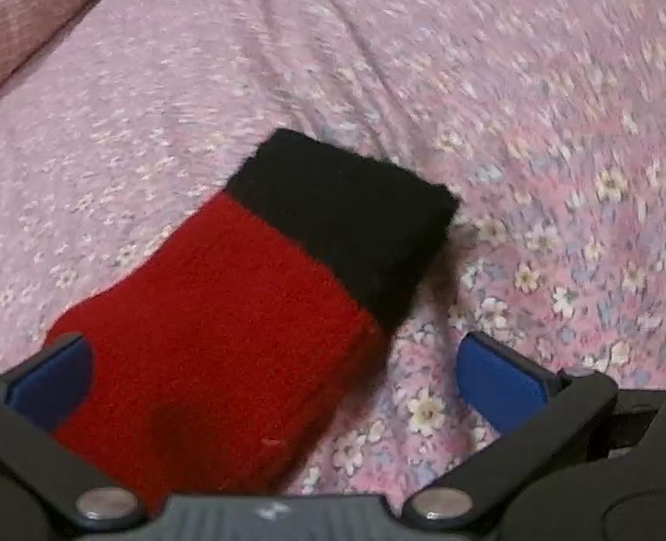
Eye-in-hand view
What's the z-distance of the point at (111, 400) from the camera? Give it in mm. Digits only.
152
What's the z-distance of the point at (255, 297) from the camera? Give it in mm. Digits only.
163
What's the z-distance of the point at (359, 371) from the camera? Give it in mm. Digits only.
152
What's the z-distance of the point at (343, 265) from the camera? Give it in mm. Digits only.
154
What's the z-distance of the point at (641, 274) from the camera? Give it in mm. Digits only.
135
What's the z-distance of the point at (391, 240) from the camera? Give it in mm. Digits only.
149
